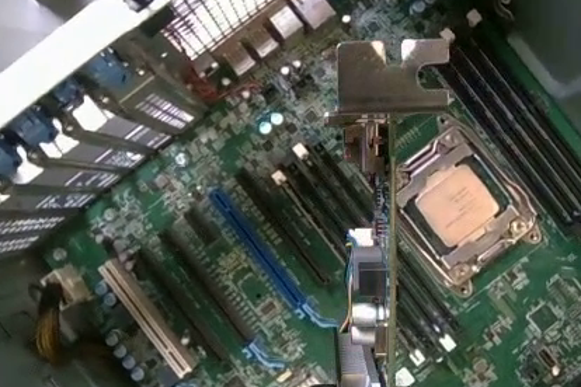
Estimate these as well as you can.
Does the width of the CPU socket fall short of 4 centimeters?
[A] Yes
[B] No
B

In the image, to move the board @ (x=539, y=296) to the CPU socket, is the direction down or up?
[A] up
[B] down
A

